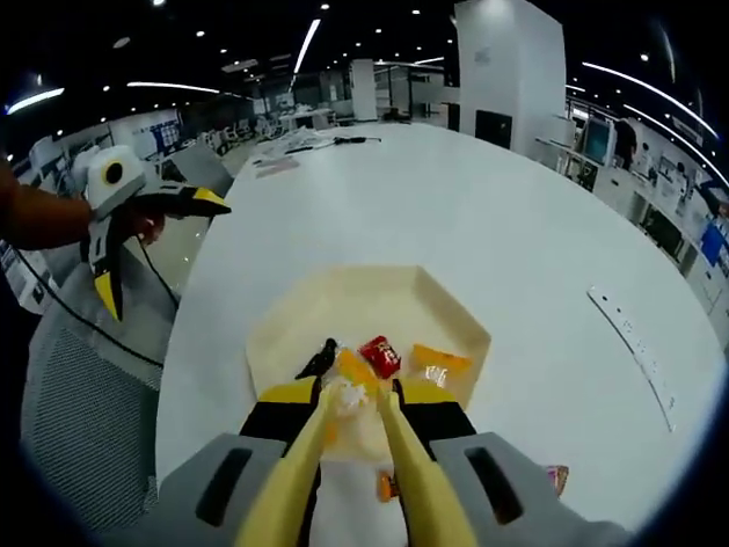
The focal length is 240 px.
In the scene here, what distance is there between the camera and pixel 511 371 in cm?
19.4

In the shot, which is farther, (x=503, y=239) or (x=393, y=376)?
(x=503, y=239)

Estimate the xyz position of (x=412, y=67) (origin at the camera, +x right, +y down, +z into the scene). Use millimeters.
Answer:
(1225, -5168, 4461)

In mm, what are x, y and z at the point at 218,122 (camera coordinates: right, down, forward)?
(-3962, -4151, 4873)

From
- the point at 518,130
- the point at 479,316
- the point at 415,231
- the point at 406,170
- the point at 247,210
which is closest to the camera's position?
the point at 479,316

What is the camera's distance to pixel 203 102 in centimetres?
431.1

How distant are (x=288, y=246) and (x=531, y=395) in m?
0.38

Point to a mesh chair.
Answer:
(84, 388)

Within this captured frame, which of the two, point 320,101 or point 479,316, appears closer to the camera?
point 479,316

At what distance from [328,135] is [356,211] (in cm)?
96.8

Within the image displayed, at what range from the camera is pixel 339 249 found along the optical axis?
1.171 feet

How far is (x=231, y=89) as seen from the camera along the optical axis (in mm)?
4450

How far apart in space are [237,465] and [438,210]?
46.0 cm

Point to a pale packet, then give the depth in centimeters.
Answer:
[345,401], 17.0 centimeters

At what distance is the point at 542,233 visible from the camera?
37.0 centimetres

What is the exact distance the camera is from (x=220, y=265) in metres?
0.35

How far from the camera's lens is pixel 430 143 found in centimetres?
92.3

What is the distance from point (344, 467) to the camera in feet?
0.48

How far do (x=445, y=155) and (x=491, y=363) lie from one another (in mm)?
754

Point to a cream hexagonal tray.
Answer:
(340, 296)
